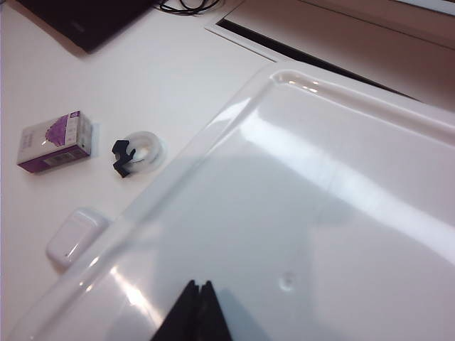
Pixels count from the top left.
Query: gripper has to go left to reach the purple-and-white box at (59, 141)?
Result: yes
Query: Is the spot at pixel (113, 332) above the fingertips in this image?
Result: no
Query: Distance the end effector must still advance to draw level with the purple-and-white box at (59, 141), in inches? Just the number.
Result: 10.3
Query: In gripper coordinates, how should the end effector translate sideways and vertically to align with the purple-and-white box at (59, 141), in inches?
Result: left 7.5 and down 3.3
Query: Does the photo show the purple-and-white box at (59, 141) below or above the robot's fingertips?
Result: above
